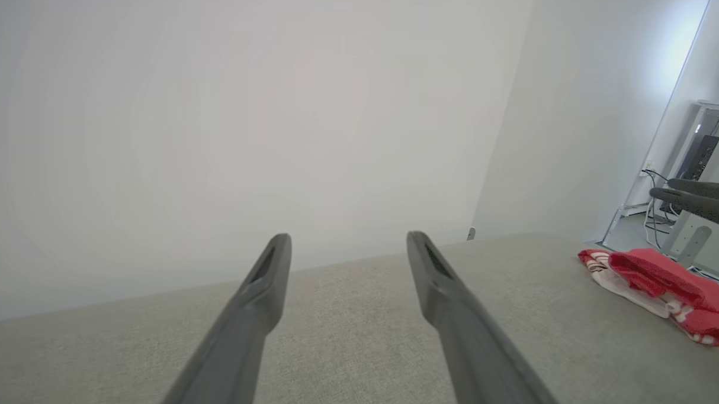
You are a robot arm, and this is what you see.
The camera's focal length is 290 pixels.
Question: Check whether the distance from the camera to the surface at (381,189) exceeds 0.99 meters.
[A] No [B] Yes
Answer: A

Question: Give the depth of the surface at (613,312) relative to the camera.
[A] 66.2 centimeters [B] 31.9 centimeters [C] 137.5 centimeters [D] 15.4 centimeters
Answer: B

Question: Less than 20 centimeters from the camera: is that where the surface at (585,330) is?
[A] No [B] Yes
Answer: A

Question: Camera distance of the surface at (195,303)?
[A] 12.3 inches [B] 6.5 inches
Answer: A

